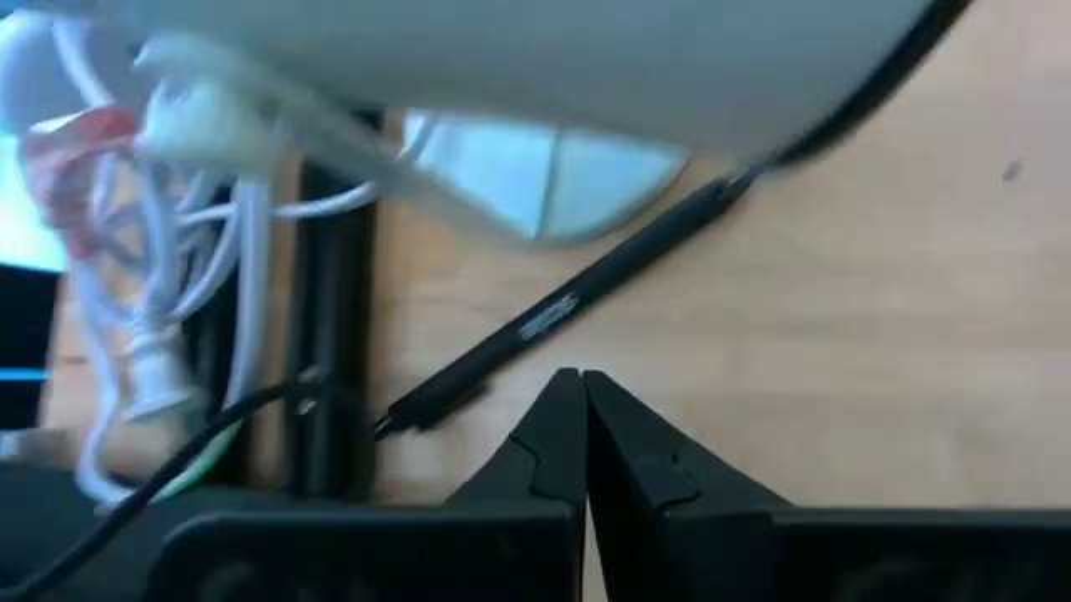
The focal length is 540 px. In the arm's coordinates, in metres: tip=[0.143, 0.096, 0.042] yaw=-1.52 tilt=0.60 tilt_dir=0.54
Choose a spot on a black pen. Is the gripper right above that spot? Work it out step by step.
Black pen: pixel (456, 385)
Where the gripper would land: (629, 399)
Offset right in the picture: about -0.056 m
Offset up in the picture: about 0.005 m
Picture right, in the arm's axes = (cos(yaw), sin(yaw)) = (cos(-1.52), sin(-1.52)) = (0.051, -0.999)
Picture up, in the arm's axes = (-sin(yaw), cos(yaw)) = (0.999, 0.051)
Move = offset right * picture right + offset up * picture up = -0.056 * (0.051, -0.999) + 0.005 * (0.999, 0.051) = (0.002, 0.056) m
Goal = tip + move = (0.143, 0.096) + (0.002, 0.056) = (0.145, 0.152) m
Length of the move = sqrt(0.002^2 + 0.056^2) = 0.056 m
Lined up (within 0.02 m)? 0.056 >= 0.02, so no
